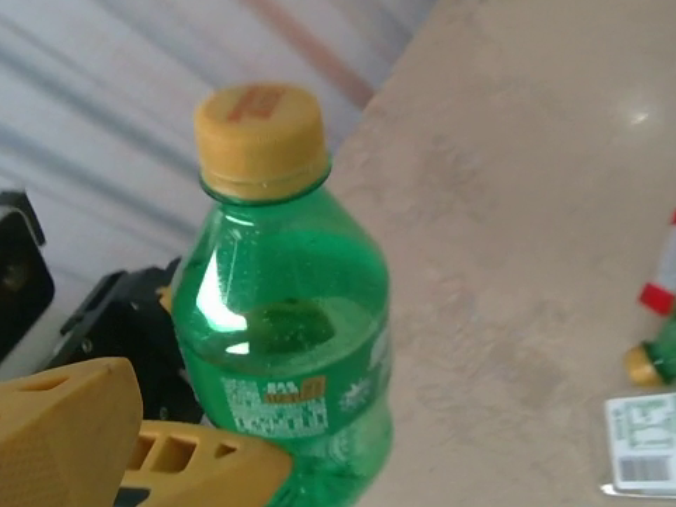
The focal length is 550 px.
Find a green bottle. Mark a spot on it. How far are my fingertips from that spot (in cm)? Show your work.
Where the fingertips would meet: pixel (418, 385), depth ~ 9.4 cm
Green bottle: pixel (279, 291), depth ~ 14.0 cm
Ahead = object depth - fingertip depth = 14.0 - 9.4 = 4.6 cm
Right of the fingertips ~ -3.5 cm
Down from the fingertips ~ -0.7 cm
Distance = sqrt(ahead**2 + right**2 + down**2) = sqrt(4.6**2 + (-3.5)**2 + (-0.7)**2) = 5.8 cm
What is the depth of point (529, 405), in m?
0.432
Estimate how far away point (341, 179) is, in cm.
72.3
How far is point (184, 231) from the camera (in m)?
0.731
